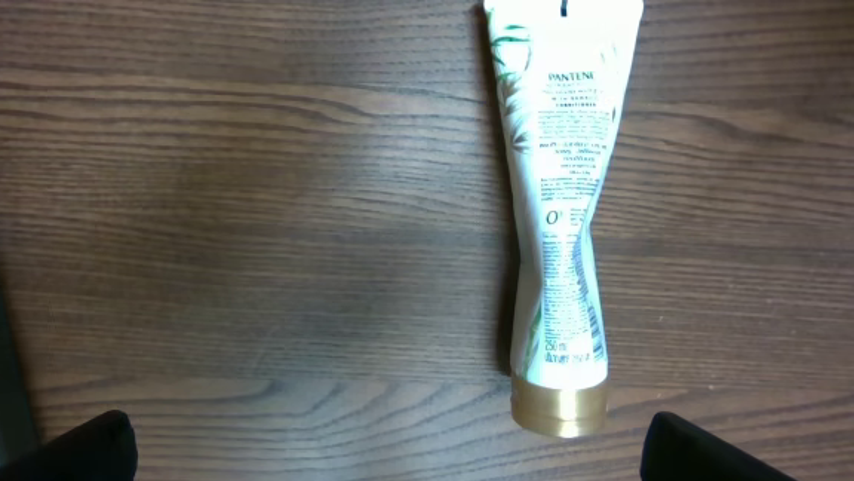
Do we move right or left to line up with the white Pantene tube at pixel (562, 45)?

Right.

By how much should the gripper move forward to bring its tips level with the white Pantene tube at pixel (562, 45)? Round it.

17 cm.

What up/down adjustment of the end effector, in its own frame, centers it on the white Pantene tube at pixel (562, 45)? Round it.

7 cm up.

